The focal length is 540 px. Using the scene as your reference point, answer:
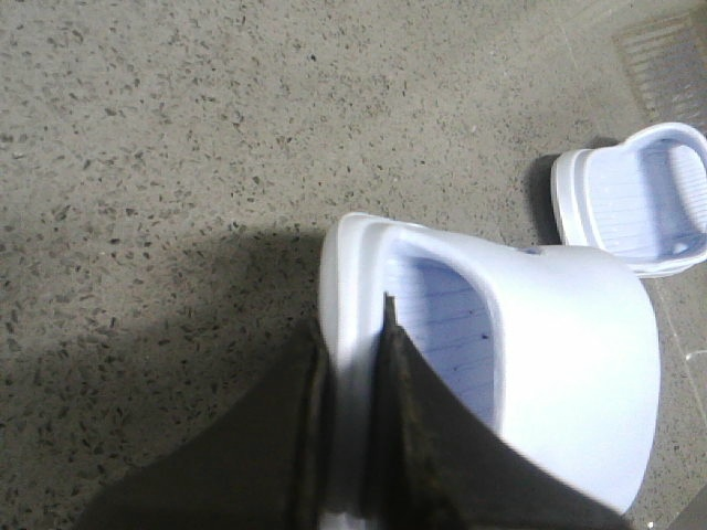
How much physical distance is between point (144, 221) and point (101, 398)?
0.054 meters

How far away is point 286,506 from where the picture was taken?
0.183 ft

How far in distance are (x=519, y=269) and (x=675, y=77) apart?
531 mm

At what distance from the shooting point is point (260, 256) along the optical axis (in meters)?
0.195

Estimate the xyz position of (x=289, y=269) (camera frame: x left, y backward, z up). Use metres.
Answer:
(0.024, -0.201, -0.011)

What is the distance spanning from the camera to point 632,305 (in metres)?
0.186

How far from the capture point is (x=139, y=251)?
16.9 centimetres

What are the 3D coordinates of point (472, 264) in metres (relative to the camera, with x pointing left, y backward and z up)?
(-0.033, -0.151, -0.007)

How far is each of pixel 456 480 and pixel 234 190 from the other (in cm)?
15.1

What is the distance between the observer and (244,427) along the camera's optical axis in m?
0.076

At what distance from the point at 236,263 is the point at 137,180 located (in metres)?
0.042

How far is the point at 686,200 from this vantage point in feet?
1.352

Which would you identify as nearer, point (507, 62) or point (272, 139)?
point (272, 139)

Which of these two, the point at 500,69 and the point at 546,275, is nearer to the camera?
the point at 546,275

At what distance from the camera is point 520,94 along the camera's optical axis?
354 mm

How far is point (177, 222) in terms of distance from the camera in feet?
0.588

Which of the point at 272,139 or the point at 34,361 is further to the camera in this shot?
the point at 272,139

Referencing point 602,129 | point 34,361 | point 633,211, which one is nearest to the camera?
point 34,361

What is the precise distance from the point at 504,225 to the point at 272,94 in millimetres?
145

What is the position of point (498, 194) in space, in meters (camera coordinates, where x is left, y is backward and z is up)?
(-0.080, -0.299, 0.025)

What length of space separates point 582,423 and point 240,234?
12.5cm

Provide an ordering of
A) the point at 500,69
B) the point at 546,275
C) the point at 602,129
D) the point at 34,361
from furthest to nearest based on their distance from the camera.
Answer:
the point at 602,129, the point at 500,69, the point at 546,275, the point at 34,361

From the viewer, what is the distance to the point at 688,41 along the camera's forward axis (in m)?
0.644
